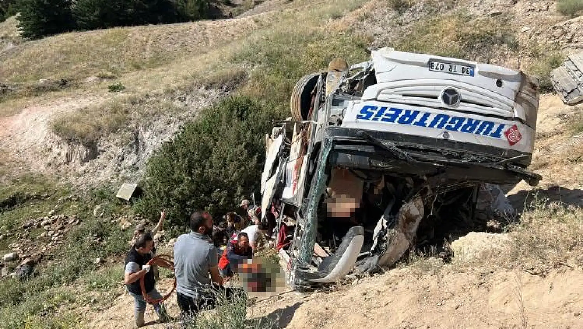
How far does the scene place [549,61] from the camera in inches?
460

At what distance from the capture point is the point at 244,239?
5289 mm

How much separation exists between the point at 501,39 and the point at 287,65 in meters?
6.93

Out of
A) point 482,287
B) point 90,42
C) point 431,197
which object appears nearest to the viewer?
point 482,287

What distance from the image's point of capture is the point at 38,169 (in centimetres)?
1430

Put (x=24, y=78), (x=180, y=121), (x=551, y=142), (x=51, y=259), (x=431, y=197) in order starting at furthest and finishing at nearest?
(x=24, y=78)
(x=180, y=121)
(x=51, y=259)
(x=551, y=142)
(x=431, y=197)

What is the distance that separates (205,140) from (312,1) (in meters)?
26.7

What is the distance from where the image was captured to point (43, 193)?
1292cm

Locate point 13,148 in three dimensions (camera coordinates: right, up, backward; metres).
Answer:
(-9.35, 0.53, -15.46)

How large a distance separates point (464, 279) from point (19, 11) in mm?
44569

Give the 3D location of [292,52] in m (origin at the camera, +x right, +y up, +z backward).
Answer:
(0.02, 4.24, -17.31)

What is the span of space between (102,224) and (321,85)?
25.4 feet

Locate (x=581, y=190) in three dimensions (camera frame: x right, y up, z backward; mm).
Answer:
(3982, -354, -6301)

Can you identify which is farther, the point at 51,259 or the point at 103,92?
the point at 103,92

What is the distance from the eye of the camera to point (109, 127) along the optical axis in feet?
48.3

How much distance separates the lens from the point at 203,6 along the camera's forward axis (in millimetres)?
43656

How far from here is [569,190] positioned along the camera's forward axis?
6.46 meters

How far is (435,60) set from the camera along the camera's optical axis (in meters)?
4.60

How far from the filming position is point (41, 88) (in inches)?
811

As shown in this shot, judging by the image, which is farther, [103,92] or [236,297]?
[103,92]

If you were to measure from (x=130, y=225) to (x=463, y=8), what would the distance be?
13.6 meters

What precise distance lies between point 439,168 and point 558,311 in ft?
5.77

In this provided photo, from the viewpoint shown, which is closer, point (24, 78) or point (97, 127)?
point (97, 127)
